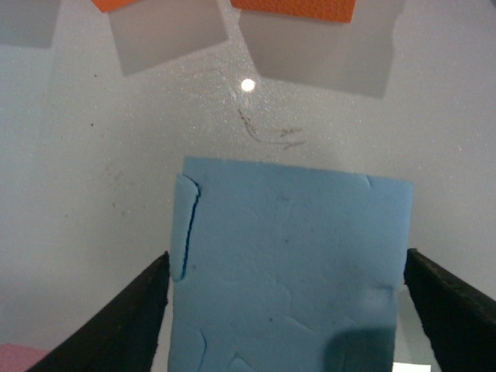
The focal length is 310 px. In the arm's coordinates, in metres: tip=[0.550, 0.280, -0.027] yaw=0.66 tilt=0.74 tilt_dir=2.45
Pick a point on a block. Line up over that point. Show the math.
Block: at (287, 270)
Going straight down, the gripper lands at: (272, 258)
Offset right in the picture ≈ 0.006 m
Offset up in the picture ≈ -0.002 m
Picture right, in the arm's axes = (cos(yaw), sin(yaw)) = (cos(0.66), sin(0.66)) = (0.790, 0.613)
Picture up, in the arm's axes = (-sin(yaw), cos(yaw)) = (-0.613, 0.790)
Move = offset right * picture right + offset up * picture up = 0.006 * (0.790, 0.613) + (-0.002) * (-0.613, 0.790) = (0.006, 0.002) m
New position = tip + move = (0.550, 0.280) + (0.006, 0.002) = (0.556, 0.282) m
Length of the move = sqrt(0.006^2 + 0.002^2) = 0.006 m
Lined up to begin with (within 0.02 m)? 0.006 < 0.02, so yes
